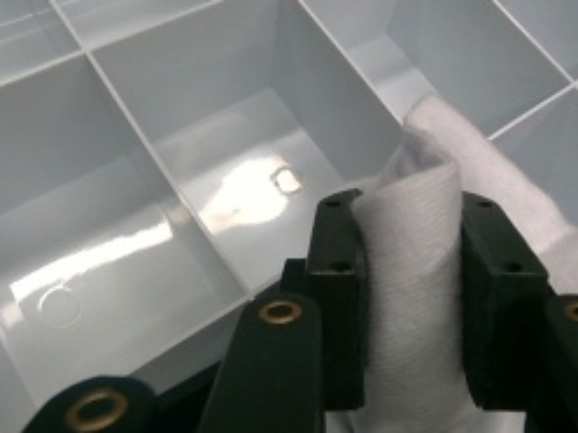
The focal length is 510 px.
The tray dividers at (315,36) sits 223 mm from the camera.
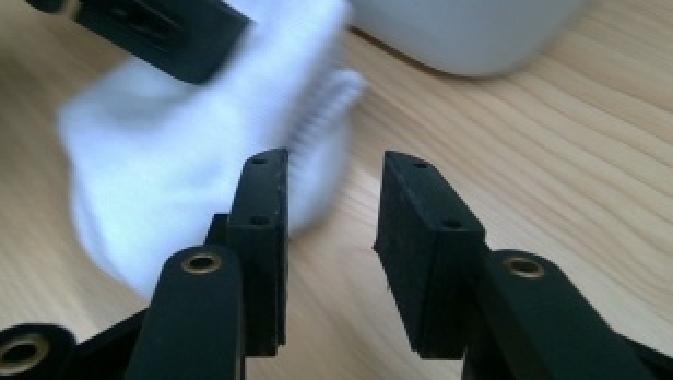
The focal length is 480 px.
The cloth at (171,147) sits 113 mm from the camera.
